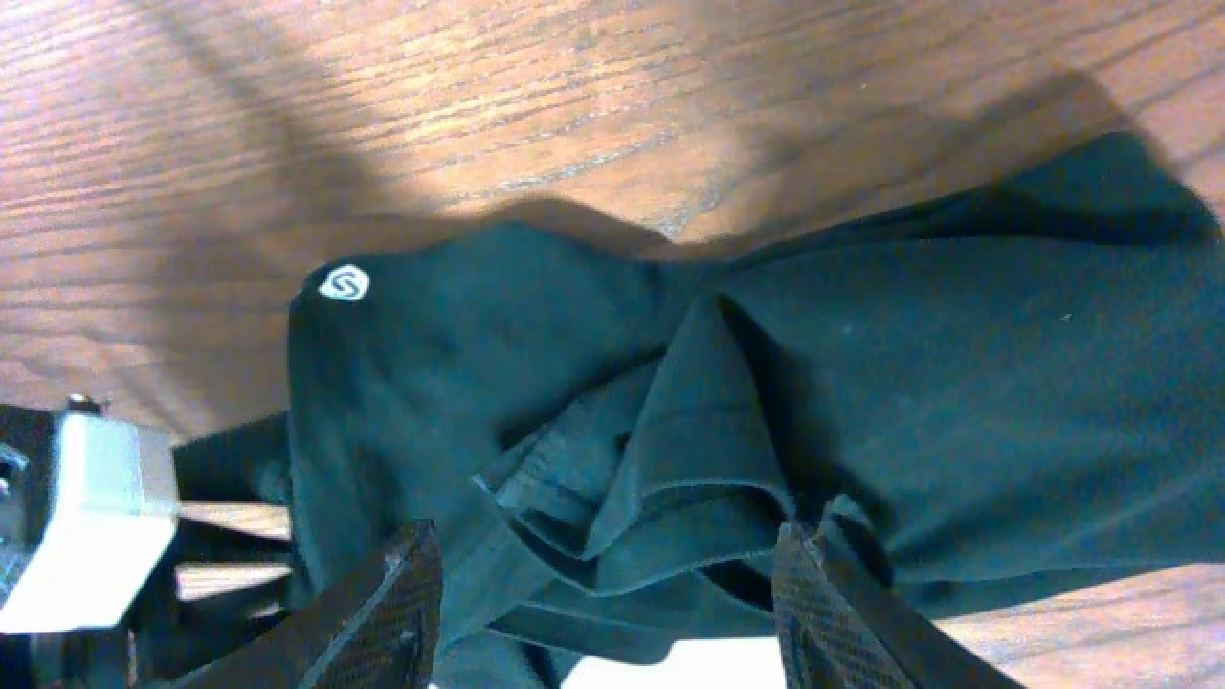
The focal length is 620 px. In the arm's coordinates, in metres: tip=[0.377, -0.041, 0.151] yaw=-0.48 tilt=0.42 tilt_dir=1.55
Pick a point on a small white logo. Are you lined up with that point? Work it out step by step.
Small white logo: at (347, 286)
Where the gripper would land: (685, 407)
Offset right in the picture ≈ -0.148 m
Offset up in the picture ≈ 0.049 m
Picture right, in the arm's axes = (cos(yaw), sin(yaw)) = (cos(-0.48), sin(-0.48)) = (0.887, -0.462)
Picture up, in the arm's axes = (-sin(yaw), cos(yaw)) = (0.462, 0.887)
Move = offset right × picture right + offset up × picture up = -0.148 × (0.887, -0.462) + 0.049 × (0.462, 0.887) = (-0.109, 0.112) m
New position = tip + move = (0.377, -0.041) + (-0.109, 0.112) = (0.268, 0.071) m
Length of the move = √((-0.109)² + 0.112²) = 0.156 m
Lined up (within 0.02 m)? 0.156 ≥ 0.02, so no
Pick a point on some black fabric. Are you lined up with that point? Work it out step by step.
Black fabric: at (946, 362)
Where the gripper would land: (685, 407)
Offset right in the picture ≈ 0.090 m
Offset up in the picture ≈ 0.021 m
Picture right, in the arm's axes = (cos(yaw), sin(yaw)) = (cos(-0.48), sin(-0.48)) = (0.887, -0.462)
Picture up, in the arm's axes = (-sin(yaw), cos(yaw)) = (0.462, 0.887)
Move = offset right × picture right + offset up × picture up = 0.090 × (0.887, -0.462) + 0.021 × (0.462, 0.887) = (0.090, -0.023) m
New position = tip + move = (0.377, -0.041) + (0.090, -0.023) = (0.467, -0.064) m
Length of the move = √(0.090² + (-0.023)²) = 0.093 m
Lined up (within 0.02 m)? 0.093 ≥ 0.02, so no
